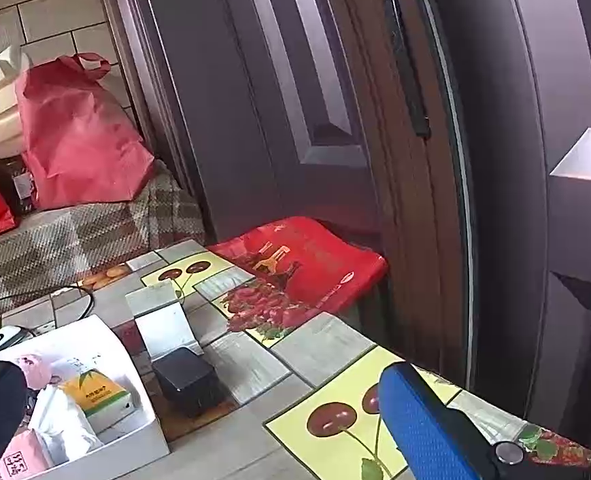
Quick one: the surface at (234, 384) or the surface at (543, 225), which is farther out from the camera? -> the surface at (543, 225)
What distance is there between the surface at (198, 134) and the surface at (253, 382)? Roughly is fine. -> about 617 millimetres
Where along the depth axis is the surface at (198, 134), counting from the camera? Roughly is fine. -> about 852 millimetres
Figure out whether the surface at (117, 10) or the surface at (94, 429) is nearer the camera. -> the surface at (94, 429)
